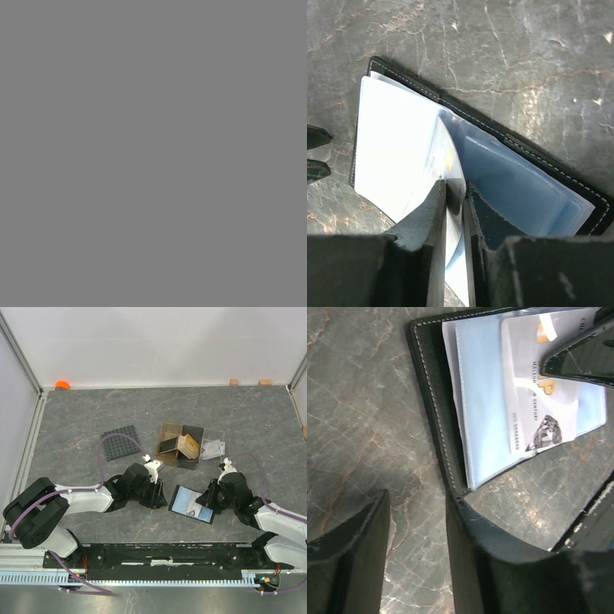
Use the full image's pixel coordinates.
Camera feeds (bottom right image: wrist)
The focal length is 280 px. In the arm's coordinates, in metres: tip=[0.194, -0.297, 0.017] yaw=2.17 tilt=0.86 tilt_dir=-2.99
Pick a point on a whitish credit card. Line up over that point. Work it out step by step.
Whitish credit card: pixel (541, 383)
Spot straight below the gripper: (407, 491)
Error right in the picture ≈ 0.092 m
Error up in the picture ≈ 0.064 m
Picture right, in the arm's axes = (cos(yaw), sin(yaw)) = (cos(2.17), sin(2.17)) = (-0.564, 0.826)
Picture up, in the arm's axes = (-sin(yaw), cos(yaw)) = (-0.826, -0.564)
Move = error right × picture right + error up × picture up = 0.092 × (-0.564, 0.826) + 0.064 × (-0.826, -0.564) = (-0.105, 0.040) m
Goal = tip + move = (0.194, -0.297) + (-0.105, 0.040) = (0.089, -0.257) m
Length of the move = √((-0.105)² + 0.040²) = 0.112 m
Already lined up (within 0.02 m)? 0.112 ≥ 0.02, so no
